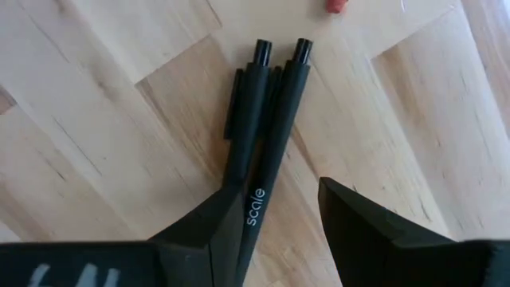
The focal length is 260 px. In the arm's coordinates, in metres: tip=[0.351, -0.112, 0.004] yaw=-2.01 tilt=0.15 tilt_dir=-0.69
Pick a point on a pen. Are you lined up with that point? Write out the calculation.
Pen: at (271, 160)
Where the gripper would land: (279, 176)
Gap right in the picture ≈ -0.005 m
Gap up in the picture ≈ 0.011 m
Picture right, in the arm's axes = (cos(yaw), sin(yaw)) = (cos(-2.01), sin(-2.01)) = (-0.425, -0.905)
Picture up, in the arm's axes = (-sin(yaw), cos(yaw)) = (0.905, -0.425)
Move = gap right × picture right + gap up × picture up = -0.005 × (-0.425, -0.905) + 0.011 × (0.905, -0.425) = (0.012, 0.000) m
Target = tip + move = (0.351, -0.112) + (0.012, 0.000) = (0.363, -0.112) m
Length of the move = √(0.012² + 0.000²) = 0.012 m
Lined up (within 0.02 m)? 0.012 < 0.02, so yes
